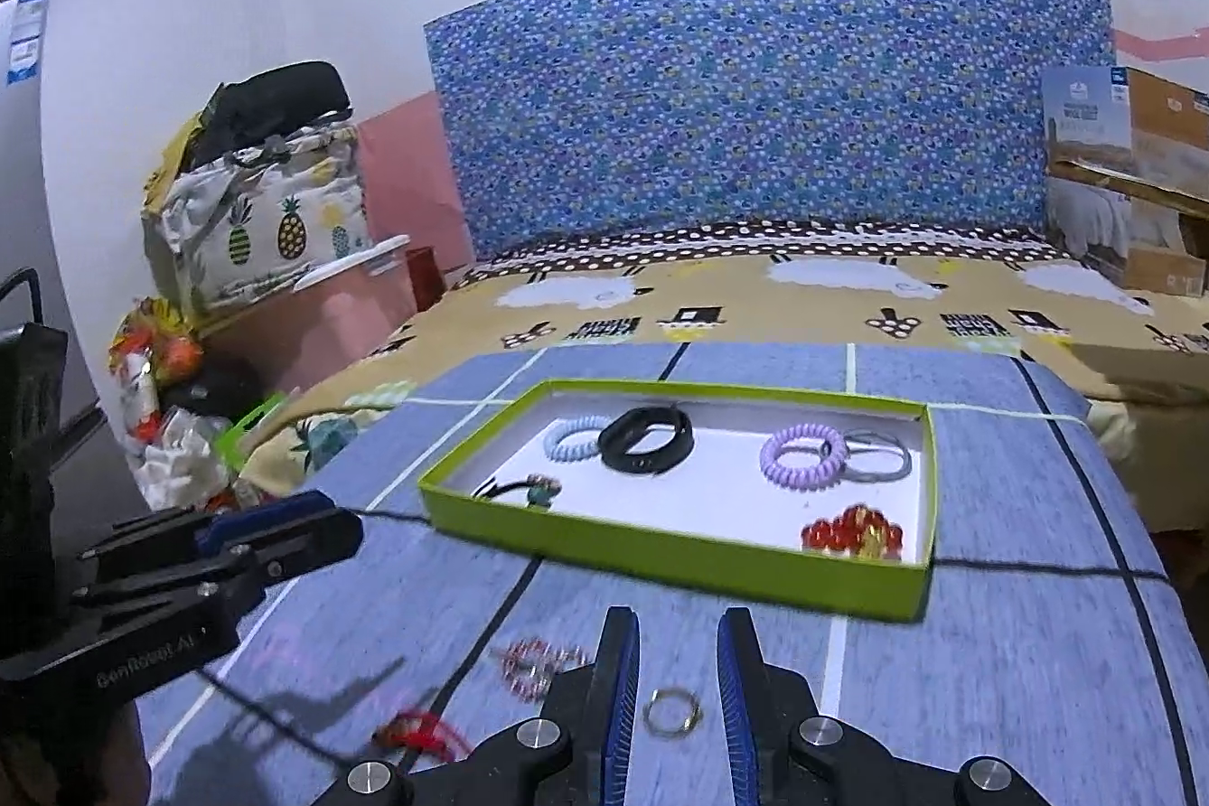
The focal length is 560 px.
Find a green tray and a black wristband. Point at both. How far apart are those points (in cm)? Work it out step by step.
Green tray: pixel (866, 587), depth ~ 22.0 cm
Black wristband: pixel (634, 424), depth ~ 37.5 cm
Gap across the image ~ 13.6 cm
Depth gap = 37.5 - 22.0 = 15.5 cm
Straight-line distance = sqrt(gap across the image**2 + depth gap**2) = sqrt(13.6**2 + 15.5**2) = 20.6 cm
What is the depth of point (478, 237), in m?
1.493
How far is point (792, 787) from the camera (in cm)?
7.0
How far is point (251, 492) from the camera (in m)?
0.837
